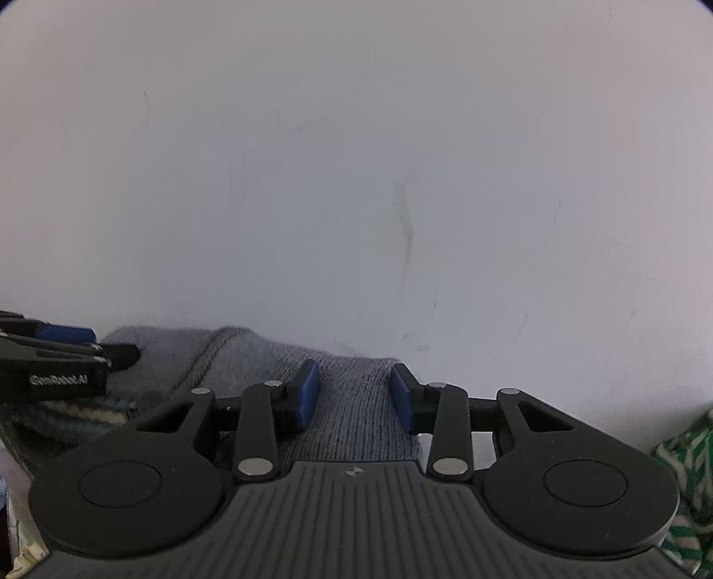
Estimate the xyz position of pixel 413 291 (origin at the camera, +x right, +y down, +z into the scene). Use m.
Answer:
(0.044, 0.001, 0.253)

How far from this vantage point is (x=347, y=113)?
21.6cm

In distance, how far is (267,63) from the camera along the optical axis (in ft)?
0.690

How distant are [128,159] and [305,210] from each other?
207 mm

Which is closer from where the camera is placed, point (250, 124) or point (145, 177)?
point (250, 124)

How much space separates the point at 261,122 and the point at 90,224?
263mm

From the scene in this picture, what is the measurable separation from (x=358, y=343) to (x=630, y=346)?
25.6 centimetres

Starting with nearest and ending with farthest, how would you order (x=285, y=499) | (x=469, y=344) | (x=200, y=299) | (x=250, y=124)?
(x=285, y=499) < (x=250, y=124) < (x=469, y=344) < (x=200, y=299)

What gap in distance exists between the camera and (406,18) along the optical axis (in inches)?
7.08

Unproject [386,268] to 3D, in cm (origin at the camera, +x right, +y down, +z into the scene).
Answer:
(2.3, -1.6, 25.1)

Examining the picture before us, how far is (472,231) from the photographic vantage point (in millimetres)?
228

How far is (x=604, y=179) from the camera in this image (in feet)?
0.622

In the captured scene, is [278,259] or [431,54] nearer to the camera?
[431,54]

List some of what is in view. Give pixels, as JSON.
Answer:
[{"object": "green-and-white striped garment", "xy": [686, 454]}]

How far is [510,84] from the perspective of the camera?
7.24 inches

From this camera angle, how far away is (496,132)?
0.200 meters

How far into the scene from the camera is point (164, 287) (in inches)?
11.83

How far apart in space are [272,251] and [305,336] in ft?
0.254
